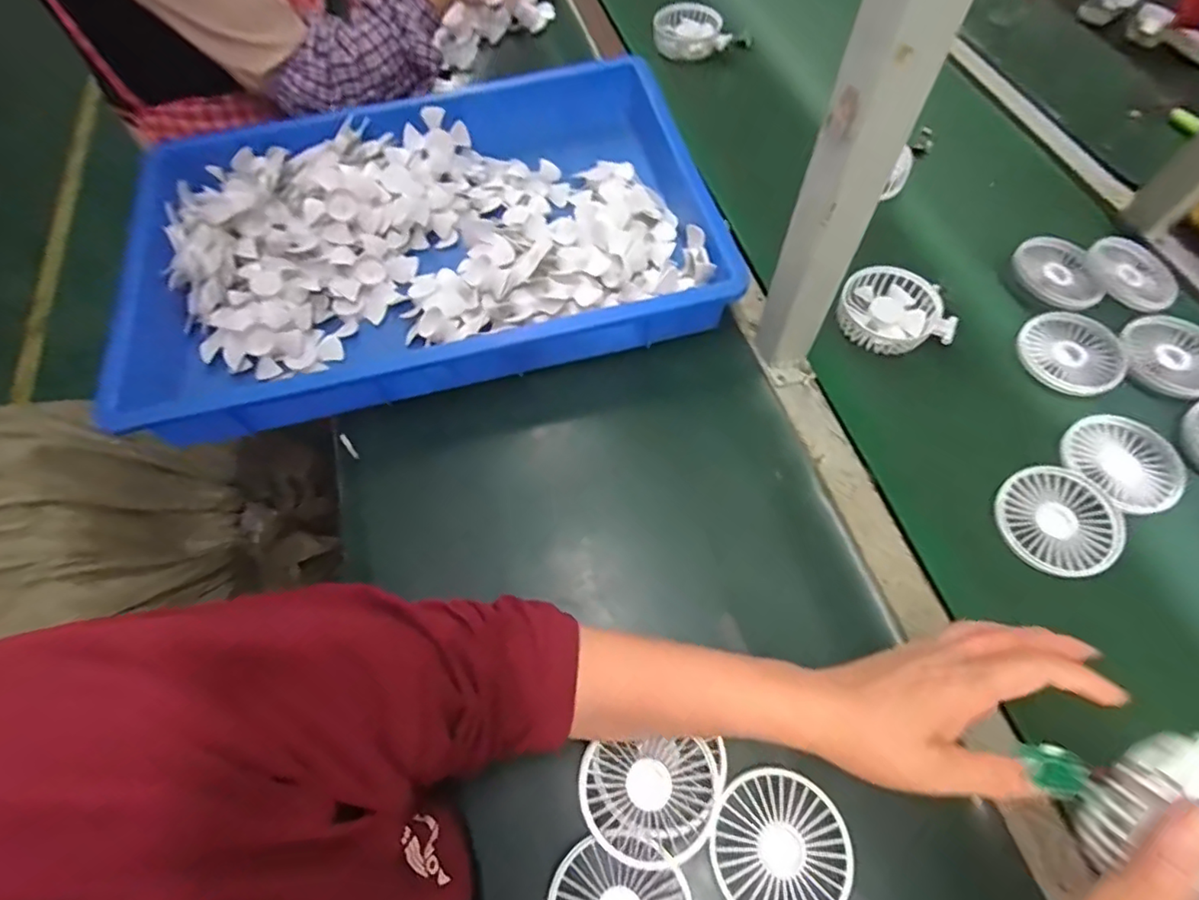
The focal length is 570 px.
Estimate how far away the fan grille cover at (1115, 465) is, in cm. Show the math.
Opposite edges: (1074, 422), (1176, 504)
Actual size ≈ 11.0 cm
Size in pixels = √((1176 − 1074)² + (504 − 422)²) = 131 px
Depth = focal length × actual size / size in pixels = 570 × 11.0 / 131 = 47.9 cm
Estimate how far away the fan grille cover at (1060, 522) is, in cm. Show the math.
Opposite edges: (995, 522), (1125, 522)
Actual size ≈ 10.5 cm
Size in pixels = 1125 − 995 = 130 px
Depth = focal length × actual size / size in pixels = 570 × 10.5 / 130 = 46.0 cm
